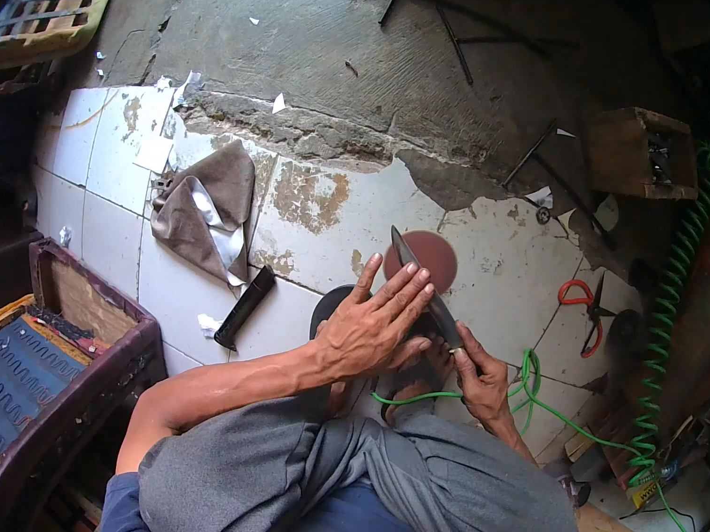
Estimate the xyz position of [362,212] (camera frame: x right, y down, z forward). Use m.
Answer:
(0.012, -0.088, 0.469)

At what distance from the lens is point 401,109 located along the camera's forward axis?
42.4 cm

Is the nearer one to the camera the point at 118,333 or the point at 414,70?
the point at 414,70

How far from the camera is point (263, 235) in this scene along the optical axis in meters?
0.499

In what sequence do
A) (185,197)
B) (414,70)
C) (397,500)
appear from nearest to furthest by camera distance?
(397,500) < (414,70) < (185,197)

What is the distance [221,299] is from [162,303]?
7.37 inches

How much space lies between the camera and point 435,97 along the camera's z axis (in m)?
0.410

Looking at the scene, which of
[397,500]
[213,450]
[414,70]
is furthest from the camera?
[414,70]

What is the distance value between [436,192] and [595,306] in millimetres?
422

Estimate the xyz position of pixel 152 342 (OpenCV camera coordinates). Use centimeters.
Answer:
(-48.4, 17.6, 54.7)

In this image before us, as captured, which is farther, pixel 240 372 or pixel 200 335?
pixel 200 335

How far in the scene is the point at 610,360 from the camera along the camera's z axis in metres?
0.469

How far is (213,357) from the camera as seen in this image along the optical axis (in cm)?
58.0

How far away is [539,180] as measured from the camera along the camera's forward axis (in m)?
0.421

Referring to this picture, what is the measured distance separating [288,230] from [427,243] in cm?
24.9

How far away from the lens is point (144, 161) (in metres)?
0.483

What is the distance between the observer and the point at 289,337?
0.550 m

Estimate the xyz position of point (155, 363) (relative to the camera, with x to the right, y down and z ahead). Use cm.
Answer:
(-50.2, 23.8, 56.8)

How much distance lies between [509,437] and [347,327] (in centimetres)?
27.5

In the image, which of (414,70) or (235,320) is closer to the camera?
(414,70)

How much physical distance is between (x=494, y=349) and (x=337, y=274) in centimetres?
34.3

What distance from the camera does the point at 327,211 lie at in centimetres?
47.5

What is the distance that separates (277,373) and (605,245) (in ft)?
2.068
